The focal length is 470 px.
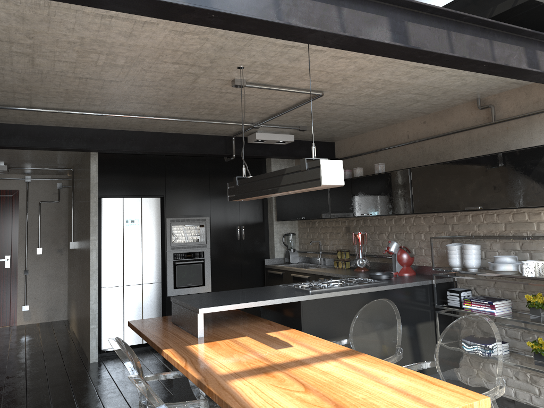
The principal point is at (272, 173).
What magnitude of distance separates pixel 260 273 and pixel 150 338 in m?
3.43

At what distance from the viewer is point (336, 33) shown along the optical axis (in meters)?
1.99

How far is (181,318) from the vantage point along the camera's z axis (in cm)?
347

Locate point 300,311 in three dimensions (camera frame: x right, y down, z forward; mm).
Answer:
(212, 1032, 3511)

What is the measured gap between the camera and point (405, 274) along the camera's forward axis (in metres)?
4.53

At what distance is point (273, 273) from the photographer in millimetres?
6186

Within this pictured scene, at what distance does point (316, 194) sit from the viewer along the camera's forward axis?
562cm

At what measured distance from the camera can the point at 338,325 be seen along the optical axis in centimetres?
364

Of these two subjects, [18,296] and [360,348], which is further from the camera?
[18,296]

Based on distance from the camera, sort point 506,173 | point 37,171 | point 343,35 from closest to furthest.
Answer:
1. point 343,35
2. point 506,173
3. point 37,171

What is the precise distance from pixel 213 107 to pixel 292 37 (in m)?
2.08

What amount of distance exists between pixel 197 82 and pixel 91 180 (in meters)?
2.84

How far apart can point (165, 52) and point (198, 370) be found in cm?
175

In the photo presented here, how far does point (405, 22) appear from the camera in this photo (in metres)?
2.28

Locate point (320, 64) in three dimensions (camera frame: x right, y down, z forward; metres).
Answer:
(0.31, -0.70, 3.01)

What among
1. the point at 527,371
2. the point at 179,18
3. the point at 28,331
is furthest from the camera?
the point at 28,331

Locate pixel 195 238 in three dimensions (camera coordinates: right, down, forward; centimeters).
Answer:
(-101, 86, 616)

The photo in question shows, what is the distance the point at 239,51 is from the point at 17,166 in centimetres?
554

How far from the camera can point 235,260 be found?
21.0 ft

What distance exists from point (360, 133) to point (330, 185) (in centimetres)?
350

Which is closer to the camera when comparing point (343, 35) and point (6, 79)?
point (343, 35)

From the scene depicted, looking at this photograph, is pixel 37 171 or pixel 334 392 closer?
pixel 334 392

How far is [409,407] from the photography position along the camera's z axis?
6.02 ft
